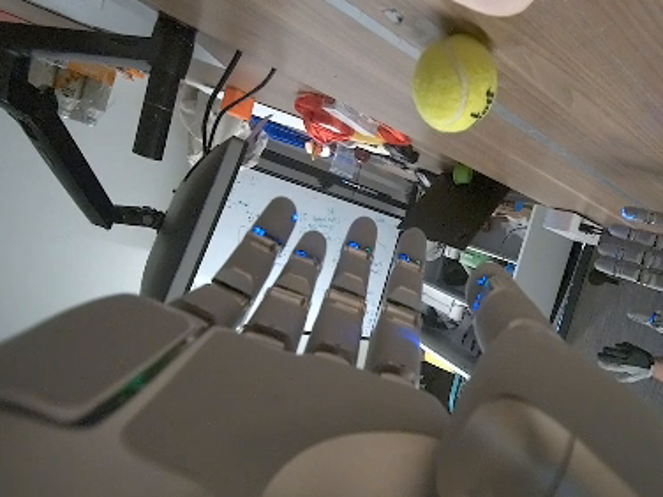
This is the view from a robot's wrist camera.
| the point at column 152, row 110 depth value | 21.9 inches |
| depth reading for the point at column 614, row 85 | 10.4 inches |
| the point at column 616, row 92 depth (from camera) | 10.8 inches |
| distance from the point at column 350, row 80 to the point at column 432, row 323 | 95.6 inches |
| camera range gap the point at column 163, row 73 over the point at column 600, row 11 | 13.6 inches |
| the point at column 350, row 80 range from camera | 19.0 inches |
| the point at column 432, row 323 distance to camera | 106.3 inches |
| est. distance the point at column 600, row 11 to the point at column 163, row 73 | 19.7 inches |
